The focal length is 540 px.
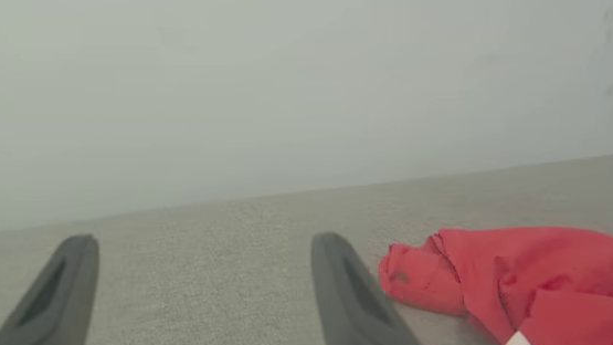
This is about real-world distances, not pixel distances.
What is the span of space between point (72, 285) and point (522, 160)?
772 millimetres

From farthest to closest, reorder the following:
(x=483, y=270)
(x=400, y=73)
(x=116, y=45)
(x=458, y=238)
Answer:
1. (x=400, y=73)
2. (x=116, y=45)
3. (x=458, y=238)
4. (x=483, y=270)

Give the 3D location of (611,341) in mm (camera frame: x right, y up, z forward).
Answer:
(136, -76, 255)

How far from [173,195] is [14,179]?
0.174 m

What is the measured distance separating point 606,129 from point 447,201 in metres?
0.463

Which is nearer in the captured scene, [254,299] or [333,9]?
[254,299]

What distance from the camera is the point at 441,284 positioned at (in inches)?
12.52

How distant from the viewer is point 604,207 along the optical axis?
0.479 m

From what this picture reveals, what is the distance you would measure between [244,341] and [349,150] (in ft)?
1.364

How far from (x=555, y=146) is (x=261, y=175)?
420mm

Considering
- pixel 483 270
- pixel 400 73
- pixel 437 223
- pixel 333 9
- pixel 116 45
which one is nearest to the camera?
pixel 483 270

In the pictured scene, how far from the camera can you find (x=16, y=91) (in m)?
0.506

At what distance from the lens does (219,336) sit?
28.6cm

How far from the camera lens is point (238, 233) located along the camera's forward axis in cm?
40.1

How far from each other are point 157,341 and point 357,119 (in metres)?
0.435

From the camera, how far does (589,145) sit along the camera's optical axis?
814mm

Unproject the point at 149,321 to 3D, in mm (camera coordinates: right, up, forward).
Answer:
(-90, -85, 294)

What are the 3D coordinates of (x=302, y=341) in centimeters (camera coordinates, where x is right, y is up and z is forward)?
(-0.3, -9.1, 28.9)

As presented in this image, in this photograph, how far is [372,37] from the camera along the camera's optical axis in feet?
2.066

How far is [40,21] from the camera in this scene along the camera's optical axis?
19.44 inches

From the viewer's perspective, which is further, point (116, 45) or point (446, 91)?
point (446, 91)

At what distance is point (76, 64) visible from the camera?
520 mm

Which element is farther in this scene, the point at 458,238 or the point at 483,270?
the point at 458,238
